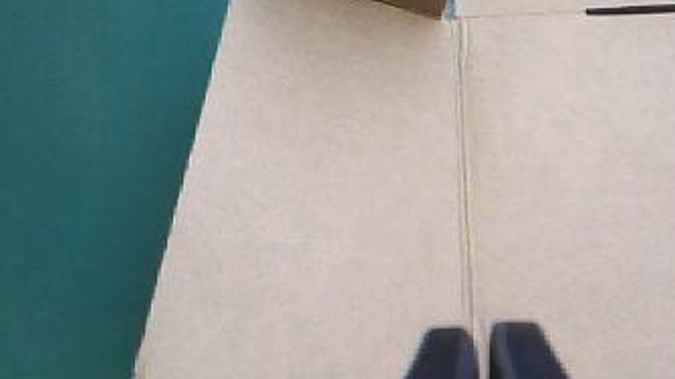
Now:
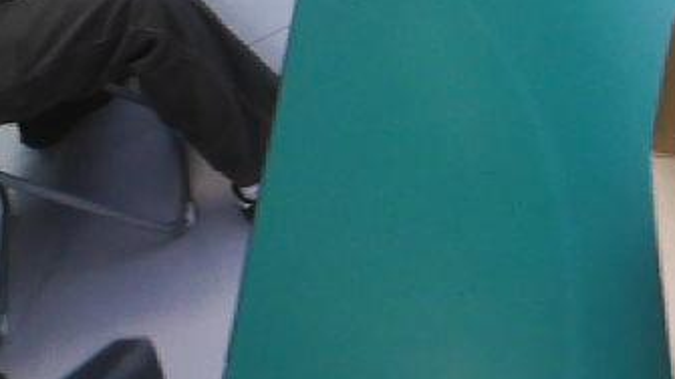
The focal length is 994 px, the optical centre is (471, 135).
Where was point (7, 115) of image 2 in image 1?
out of view
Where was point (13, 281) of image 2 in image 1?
out of view
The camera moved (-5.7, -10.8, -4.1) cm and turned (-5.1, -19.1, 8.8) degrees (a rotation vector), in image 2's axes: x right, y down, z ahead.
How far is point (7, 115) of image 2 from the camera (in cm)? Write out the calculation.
Match in image 1: out of view, so can't triangulate
Depth ≈ 142.7 cm
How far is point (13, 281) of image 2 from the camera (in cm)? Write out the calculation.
Match in image 1: out of view, so can't triangulate
Depth ≈ 200.1 cm
